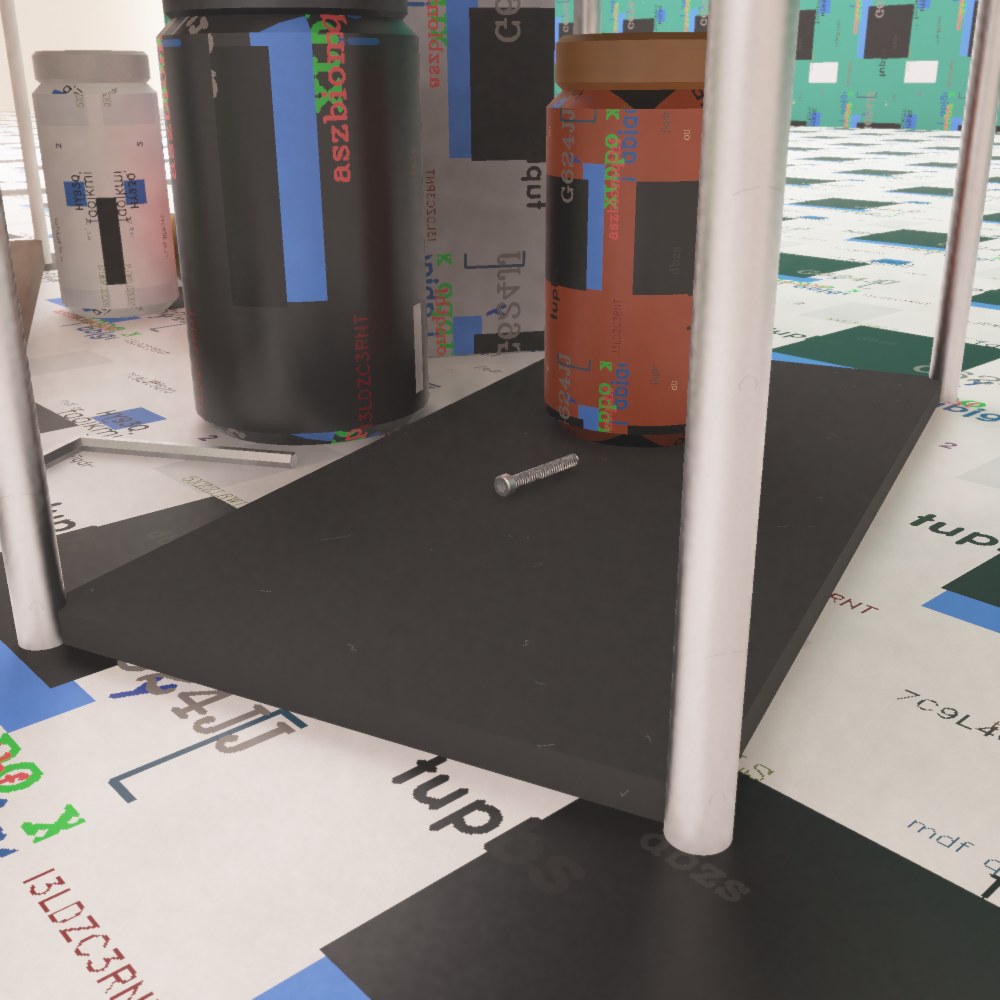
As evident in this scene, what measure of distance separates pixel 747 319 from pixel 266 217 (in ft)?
0.78

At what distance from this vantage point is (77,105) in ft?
1.80

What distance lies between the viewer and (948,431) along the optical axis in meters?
0.40

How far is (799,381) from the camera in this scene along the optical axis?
0.43m

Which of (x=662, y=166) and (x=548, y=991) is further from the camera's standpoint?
(x=662, y=166)

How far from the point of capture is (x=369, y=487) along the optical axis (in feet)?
1.05

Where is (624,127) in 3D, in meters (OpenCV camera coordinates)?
(0.035, -0.105, 0.316)

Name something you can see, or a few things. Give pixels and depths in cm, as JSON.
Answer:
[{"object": "hex key", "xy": [168, 451], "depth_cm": 37.0}, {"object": "jar", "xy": [105, 181], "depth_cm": 56.3}]

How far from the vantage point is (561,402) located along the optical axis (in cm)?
35.8

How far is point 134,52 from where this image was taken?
1.837 ft

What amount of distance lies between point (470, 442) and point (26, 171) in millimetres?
534

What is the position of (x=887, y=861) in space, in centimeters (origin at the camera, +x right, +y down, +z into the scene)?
(6.2, 5.8, 17.9)

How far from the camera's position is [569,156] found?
329 mm

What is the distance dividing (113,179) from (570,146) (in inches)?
12.81

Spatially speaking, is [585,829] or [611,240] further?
[611,240]

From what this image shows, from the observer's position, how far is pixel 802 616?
242 millimetres

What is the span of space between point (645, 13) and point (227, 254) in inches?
118.04

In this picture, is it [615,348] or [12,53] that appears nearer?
[615,348]
